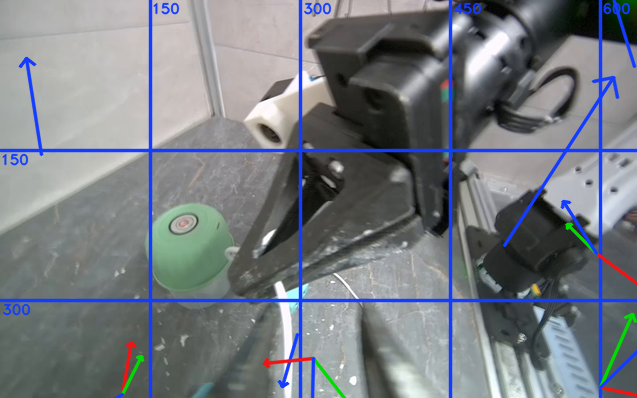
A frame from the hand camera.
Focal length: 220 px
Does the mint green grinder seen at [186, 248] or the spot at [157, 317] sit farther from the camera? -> the spot at [157, 317]
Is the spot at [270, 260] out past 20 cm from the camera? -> no
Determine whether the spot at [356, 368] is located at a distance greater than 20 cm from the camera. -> yes
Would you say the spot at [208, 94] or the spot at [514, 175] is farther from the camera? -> the spot at [208, 94]
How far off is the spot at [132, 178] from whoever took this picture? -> 45.3 cm
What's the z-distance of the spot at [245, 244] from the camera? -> 9.5 cm
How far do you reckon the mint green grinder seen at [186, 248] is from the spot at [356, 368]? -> 23.0 cm
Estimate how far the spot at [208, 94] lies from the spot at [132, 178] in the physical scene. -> 35.9 cm
